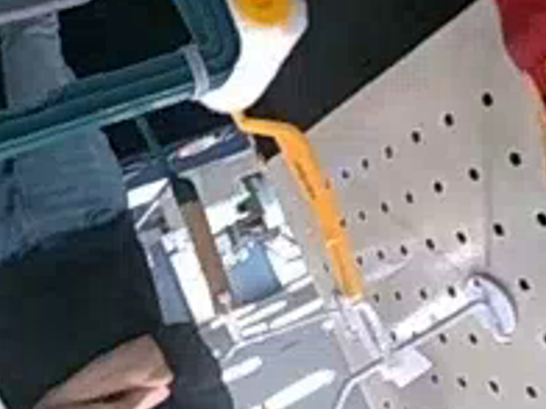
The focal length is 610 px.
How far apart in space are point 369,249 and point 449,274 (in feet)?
0.27

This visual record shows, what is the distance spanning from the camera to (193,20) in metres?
0.19

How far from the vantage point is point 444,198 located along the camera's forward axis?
325 mm

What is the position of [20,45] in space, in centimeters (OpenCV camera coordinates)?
(-52.2, -32.9, 121.9)

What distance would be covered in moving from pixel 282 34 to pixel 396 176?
0.13 metres

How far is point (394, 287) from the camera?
40.5cm

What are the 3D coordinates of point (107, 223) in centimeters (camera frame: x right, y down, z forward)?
(-36.9, 4.3, 133.4)

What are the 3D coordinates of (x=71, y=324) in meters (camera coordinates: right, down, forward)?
(-0.433, 0.257, 1.286)

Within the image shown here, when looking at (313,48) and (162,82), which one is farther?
(313,48)

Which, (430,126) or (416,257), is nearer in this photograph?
(430,126)

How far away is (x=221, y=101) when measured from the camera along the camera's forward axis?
0.31 meters

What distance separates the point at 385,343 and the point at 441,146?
0.10 metres

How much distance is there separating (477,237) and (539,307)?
0.04m

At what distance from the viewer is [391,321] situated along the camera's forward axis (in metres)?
0.42

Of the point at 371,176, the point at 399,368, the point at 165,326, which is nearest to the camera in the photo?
the point at 399,368

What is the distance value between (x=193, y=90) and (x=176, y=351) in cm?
126.7

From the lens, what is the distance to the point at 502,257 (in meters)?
0.30

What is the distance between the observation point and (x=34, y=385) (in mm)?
1275

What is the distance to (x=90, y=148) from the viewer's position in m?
1.32

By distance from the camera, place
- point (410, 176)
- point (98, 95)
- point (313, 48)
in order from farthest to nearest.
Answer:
1. point (313, 48)
2. point (410, 176)
3. point (98, 95)

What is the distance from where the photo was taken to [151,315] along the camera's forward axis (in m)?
1.39

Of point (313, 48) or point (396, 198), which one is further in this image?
point (313, 48)
